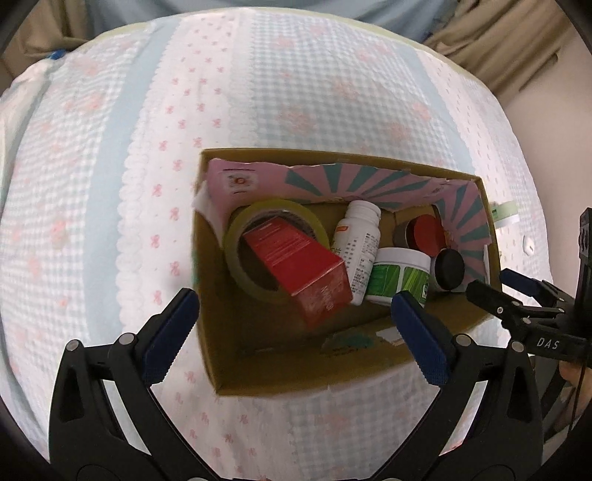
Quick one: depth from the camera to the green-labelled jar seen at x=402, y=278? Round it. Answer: Measured from the camera, the green-labelled jar seen at x=402, y=278 is 20 cm away.
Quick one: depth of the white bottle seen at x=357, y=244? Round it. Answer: Measured from the camera, the white bottle seen at x=357, y=244 is 22 cm away.
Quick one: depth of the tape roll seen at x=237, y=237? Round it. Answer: Measured from the camera, the tape roll seen at x=237, y=237 is 20 cm away.
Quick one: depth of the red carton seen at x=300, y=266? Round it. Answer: Measured from the camera, the red carton seen at x=300, y=266 is 15 cm away.
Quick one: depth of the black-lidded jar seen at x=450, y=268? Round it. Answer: Measured from the camera, the black-lidded jar seen at x=450, y=268 is 24 cm away.
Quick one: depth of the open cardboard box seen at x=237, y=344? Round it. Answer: Measured from the camera, the open cardboard box seen at x=237, y=344 is 20 cm away.
